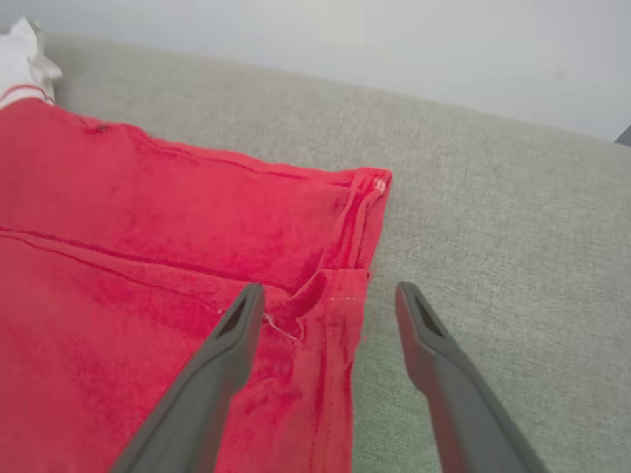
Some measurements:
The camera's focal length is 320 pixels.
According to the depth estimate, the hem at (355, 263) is 6.9 in from the camera.
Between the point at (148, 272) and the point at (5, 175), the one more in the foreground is the point at (148, 272).
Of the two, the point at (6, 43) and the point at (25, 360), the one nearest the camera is the point at (25, 360).
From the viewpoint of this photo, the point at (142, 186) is 8.1 in away.
